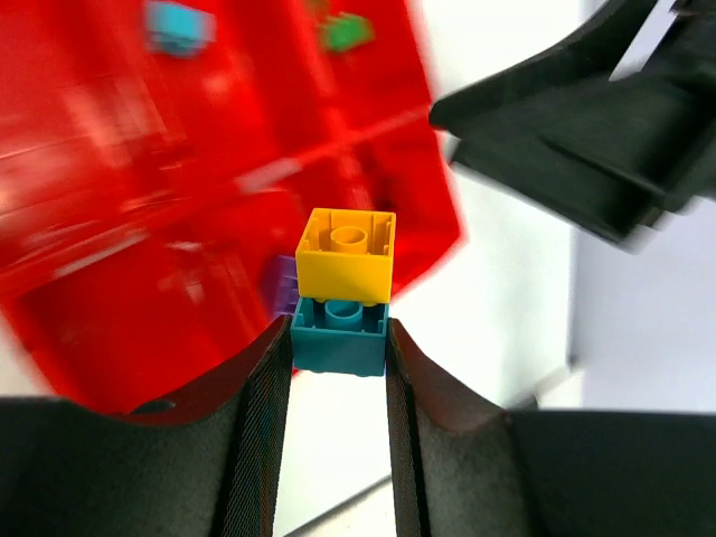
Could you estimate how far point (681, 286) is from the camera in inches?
28.5
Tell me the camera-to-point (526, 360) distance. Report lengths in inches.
29.1
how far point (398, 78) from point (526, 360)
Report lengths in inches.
21.1
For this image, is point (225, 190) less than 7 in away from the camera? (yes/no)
No.
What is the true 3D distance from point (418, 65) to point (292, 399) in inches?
12.9
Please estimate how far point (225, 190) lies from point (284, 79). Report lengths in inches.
4.2
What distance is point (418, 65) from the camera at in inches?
14.8
